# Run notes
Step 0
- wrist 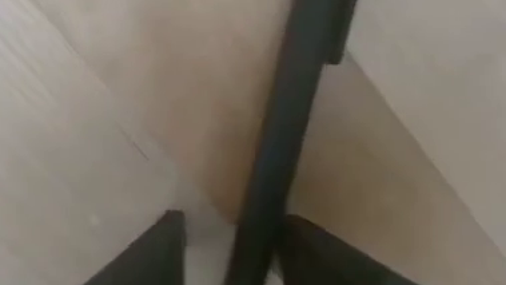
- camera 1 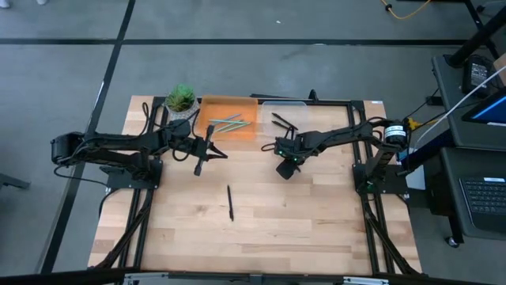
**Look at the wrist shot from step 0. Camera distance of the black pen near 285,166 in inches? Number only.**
3.6

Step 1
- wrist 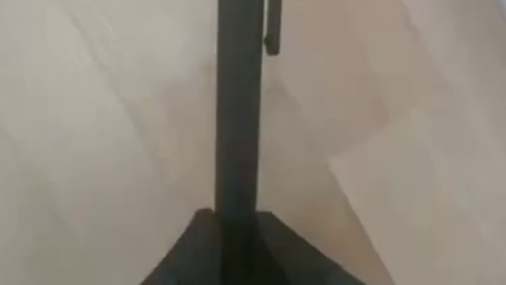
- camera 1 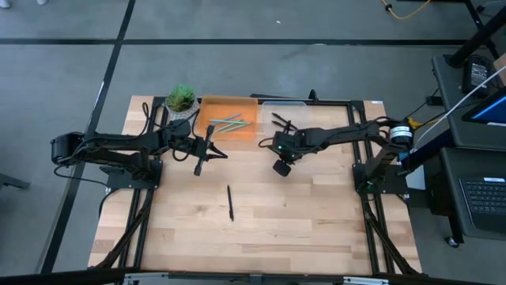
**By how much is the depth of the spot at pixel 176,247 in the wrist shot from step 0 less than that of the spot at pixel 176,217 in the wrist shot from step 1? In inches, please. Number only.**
2.4

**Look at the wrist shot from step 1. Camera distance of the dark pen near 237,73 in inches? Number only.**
3.8

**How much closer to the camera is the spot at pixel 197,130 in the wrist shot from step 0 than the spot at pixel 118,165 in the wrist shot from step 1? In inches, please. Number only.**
2.0

